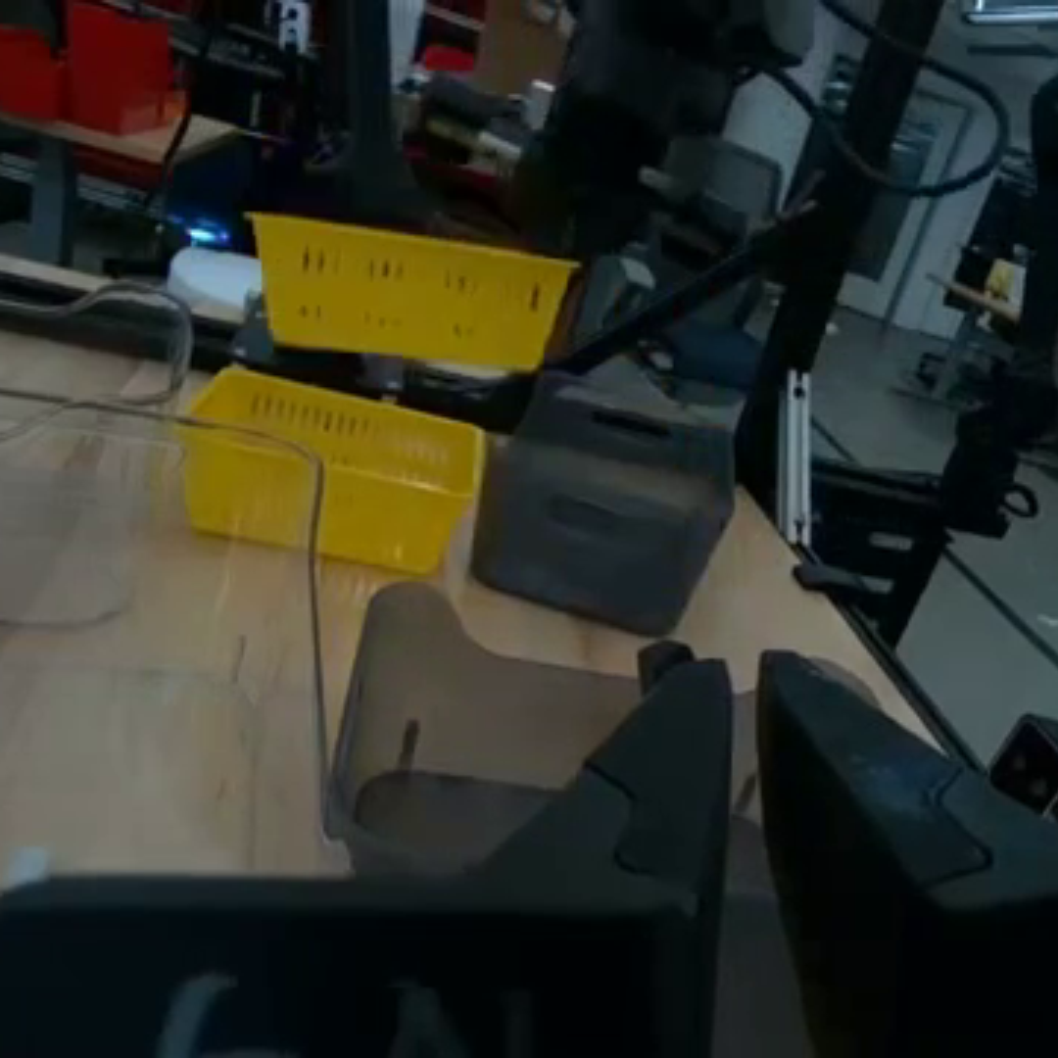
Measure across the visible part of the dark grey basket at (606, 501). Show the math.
True span: about 12.8 cm
Edges: (489, 468), (715, 544)
Apparent span = sqrt((715 - 489)^2 + (544 - 468)^2) = 238 px
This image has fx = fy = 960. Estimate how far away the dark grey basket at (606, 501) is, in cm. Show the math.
Depth = focal length * true span / apparent span = 960 * 12.8 / 238 = 51.6 cm
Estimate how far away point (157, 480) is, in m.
0.516
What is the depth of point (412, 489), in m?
0.489
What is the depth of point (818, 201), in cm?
74.5
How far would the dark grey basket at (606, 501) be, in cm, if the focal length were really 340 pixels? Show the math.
Depth = focal length * true span / apparent span = 340 * 12.8 / 238 = 18.3 cm
